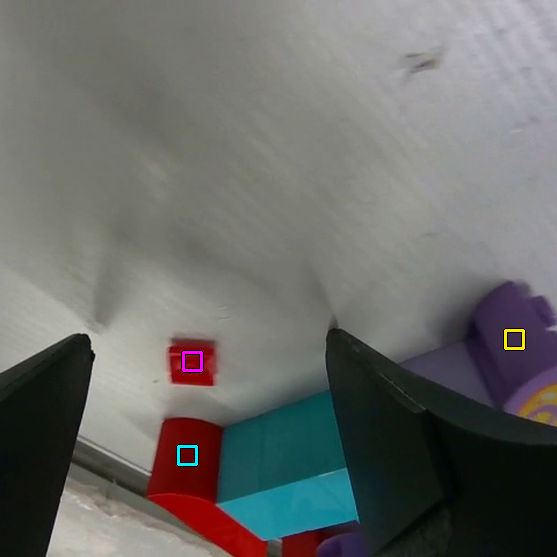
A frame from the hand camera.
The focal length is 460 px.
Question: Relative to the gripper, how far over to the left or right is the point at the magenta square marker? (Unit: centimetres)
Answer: 0.6 to the left

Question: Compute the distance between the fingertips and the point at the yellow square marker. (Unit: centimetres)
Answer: 8.7

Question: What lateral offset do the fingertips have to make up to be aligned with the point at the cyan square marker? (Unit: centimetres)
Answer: 0.9 to the left

